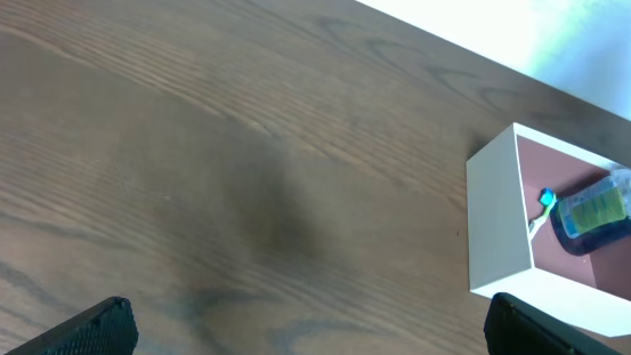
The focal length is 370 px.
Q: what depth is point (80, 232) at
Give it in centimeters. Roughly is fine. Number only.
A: 33
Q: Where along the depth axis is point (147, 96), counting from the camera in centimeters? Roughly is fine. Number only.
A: 42
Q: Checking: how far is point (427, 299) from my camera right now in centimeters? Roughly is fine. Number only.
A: 40
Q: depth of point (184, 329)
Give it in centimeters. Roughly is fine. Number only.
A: 32
